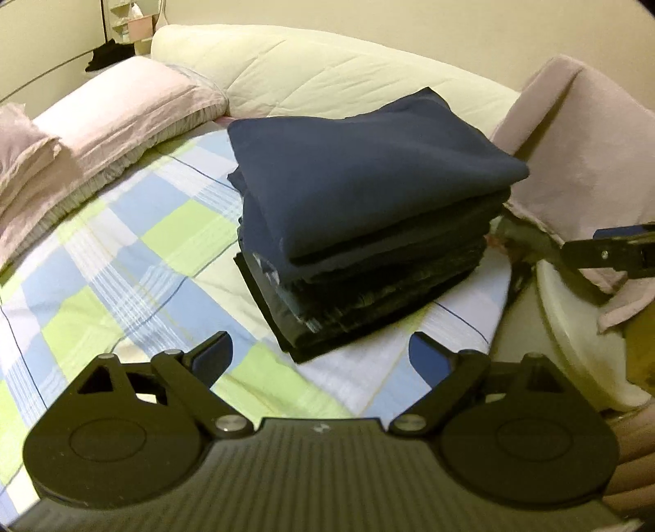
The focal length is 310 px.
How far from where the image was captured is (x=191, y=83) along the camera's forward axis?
0.692 m

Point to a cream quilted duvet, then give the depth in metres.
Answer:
(328, 70), 0.610 metres

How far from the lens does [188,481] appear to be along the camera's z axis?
40 mm

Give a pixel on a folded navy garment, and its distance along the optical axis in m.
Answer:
(360, 180), 0.256 m

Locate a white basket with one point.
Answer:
(581, 336)

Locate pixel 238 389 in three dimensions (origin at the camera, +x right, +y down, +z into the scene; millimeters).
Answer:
(-124, 186, 406)

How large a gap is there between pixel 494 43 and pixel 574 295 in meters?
0.580

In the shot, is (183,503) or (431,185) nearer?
(183,503)

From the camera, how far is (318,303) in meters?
0.339

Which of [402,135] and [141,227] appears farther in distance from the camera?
[141,227]

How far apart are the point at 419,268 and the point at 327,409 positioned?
23.3 cm

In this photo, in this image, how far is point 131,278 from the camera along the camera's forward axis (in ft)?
1.656

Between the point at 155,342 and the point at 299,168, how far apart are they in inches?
14.56

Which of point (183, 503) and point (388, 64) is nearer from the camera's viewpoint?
point (183, 503)

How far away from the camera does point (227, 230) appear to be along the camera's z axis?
0.573 metres

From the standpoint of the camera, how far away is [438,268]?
39.0 centimetres

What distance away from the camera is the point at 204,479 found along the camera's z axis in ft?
0.137

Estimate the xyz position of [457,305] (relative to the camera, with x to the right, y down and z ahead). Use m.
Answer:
(0.228, 0.072, 0.476)

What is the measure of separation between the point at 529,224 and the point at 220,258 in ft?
2.007

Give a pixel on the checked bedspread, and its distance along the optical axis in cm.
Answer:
(123,262), 52.5 cm

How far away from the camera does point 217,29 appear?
804mm
